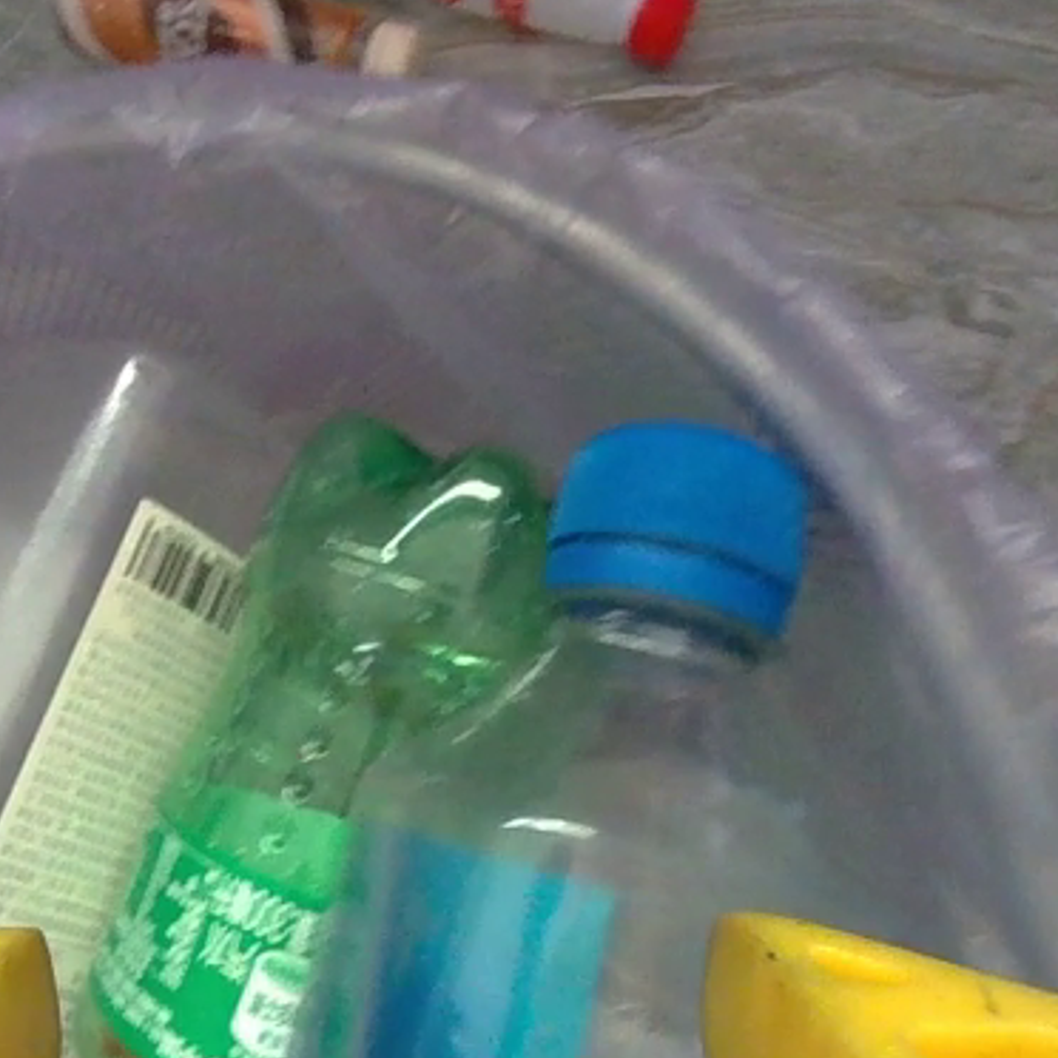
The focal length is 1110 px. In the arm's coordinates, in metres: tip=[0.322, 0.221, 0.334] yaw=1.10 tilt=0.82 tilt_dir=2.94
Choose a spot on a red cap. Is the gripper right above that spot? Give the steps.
Red cap: pixel (664, 15)
Going straight down, the gripper lands at: (636, 947)
Offset right in the image ≈ 0.048 m
Offset up in the image ≈ 0.352 m
Image right, in the arm's axes = (cos(yaw), sin(yaw)) = (cos(1.10), sin(1.10)) = (0.454, 0.891)
Image up, in the arm's axes = (-sin(yaw), cos(yaw)) = (-0.891, 0.454)
Move = offset right * image right + offset up * image up = 0.048 * (0.454, 0.891) + 0.352 * (-0.891, 0.454) = (-0.292, 0.203) m
New position = tip + move = (0.322, 0.221) + (-0.292, 0.203) = (0.030, 0.424) m
Distance to move = sqrt((-0.292)^2 + 0.203^2) = 0.356 m
Lined up (within 0.02 m)? 0.356 >= 0.02, so no
